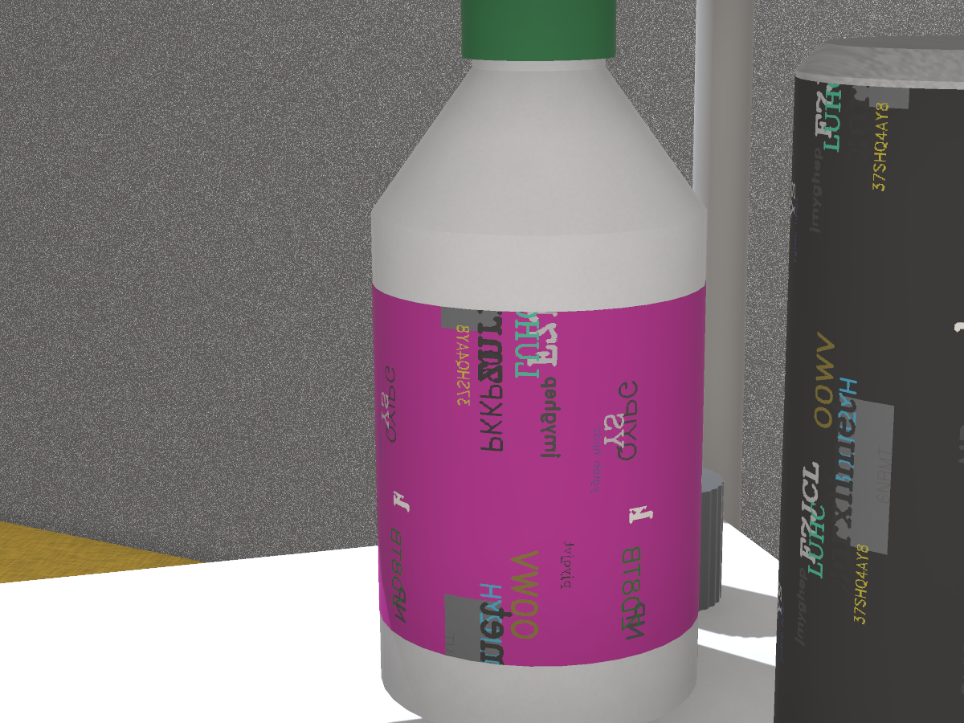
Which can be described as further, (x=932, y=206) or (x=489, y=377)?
(x=489, y=377)

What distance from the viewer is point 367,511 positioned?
3.247 metres

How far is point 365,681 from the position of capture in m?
0.362

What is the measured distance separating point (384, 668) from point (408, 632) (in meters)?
0.018

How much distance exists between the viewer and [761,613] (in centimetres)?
39.7

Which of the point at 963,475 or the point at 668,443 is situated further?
the point at 668,443

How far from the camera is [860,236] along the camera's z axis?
24.4cm

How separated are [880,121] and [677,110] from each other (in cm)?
258.1

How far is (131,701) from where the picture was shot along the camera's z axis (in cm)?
35.3

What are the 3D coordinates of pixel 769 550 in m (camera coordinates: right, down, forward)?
(0.474, 0.311, 2.856)

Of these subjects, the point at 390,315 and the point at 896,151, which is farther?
the point at 390,315

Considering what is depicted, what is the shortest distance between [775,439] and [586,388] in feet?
8.322

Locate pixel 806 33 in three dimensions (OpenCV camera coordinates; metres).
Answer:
(0.495, -0.501, 2.651)

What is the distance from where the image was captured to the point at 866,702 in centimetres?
25.7

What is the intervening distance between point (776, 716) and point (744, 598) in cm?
12.8

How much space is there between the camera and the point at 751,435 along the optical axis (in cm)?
283.1

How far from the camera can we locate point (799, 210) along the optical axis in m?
0.257

